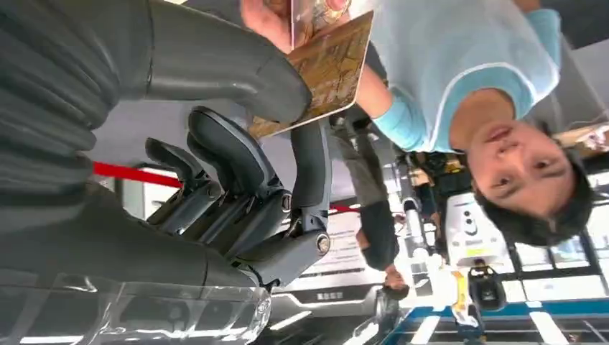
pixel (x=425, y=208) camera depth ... 5.5 ft
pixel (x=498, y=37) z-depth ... 2.1 ft
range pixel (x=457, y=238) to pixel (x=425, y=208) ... 0.8 ft
